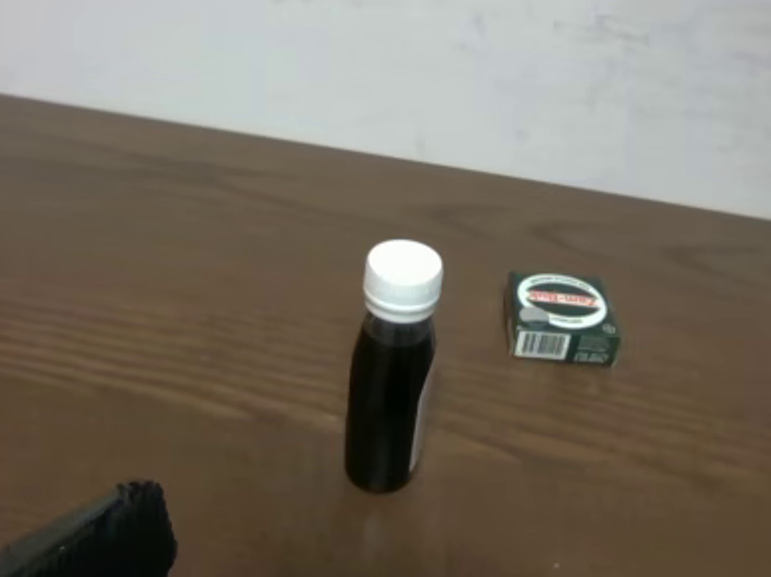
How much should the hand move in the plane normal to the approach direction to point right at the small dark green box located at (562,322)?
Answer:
5.9 centimetres to the right, then 11.6 centimetres down
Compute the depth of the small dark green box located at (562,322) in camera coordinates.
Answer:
38.1 centimetres
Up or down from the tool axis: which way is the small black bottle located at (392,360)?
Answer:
down
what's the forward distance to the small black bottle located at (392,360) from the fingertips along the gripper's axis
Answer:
14.7 centimetres
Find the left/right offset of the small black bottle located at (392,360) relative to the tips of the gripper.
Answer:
2.7 centimetres to the left
